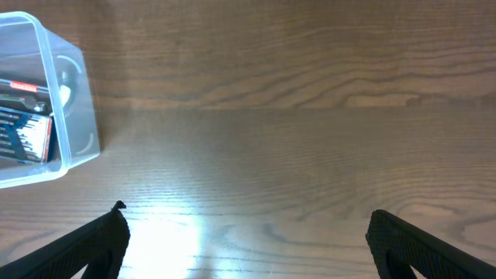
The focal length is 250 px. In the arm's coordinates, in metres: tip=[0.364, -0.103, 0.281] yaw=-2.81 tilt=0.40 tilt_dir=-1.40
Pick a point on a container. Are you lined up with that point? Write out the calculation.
Container: pixel (33, 64)
Going straight down, the gripper lands at: (234, 154)
Gap right in the picture ≈ -0.291 m
Gap up in the picture ≈ 0.132 m
Picture right, in the arm's axes = (cos(yaw), sin(yaw)) = (cos(-2.81), sin(-2.81)) = (-0.946, -0.326)
Picture up, in the arm's axes = (-sin(yaw), cos(yaw)) = (0.326, -0.946)
Move = gap right · picture right + gap up · picture up = -0.291 · (-0.946, -0.326) + 0.132 · (0.326, -0.946) = (0.318, -0.030) m
New position = tip + move = (0.364, -0.103) + (0.318, -0.030) = (0.682, -0.133) m
Length of the move = √(0.318² + (-0.030)²) = 0.319 m
Lined up (within 0.02 m)? 0.319 ≥ 0.02, so no
